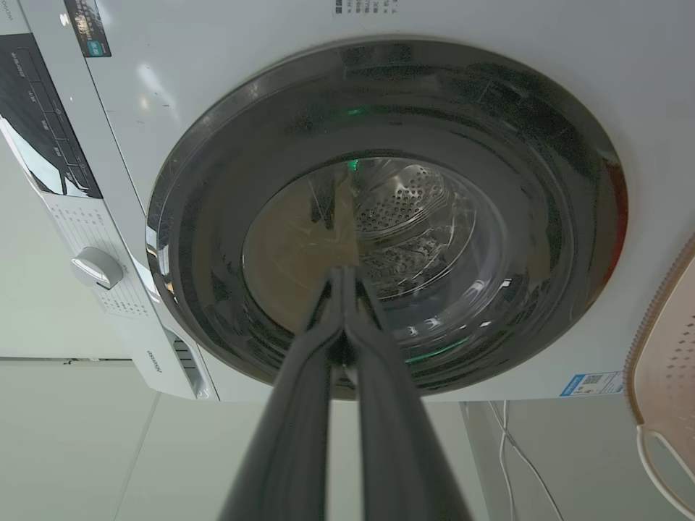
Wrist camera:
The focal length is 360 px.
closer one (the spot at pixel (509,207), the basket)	spot at pixel (509,207)
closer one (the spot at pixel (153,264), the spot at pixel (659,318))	spot at pixel (153,264)
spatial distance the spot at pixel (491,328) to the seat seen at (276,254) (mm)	Seat not found
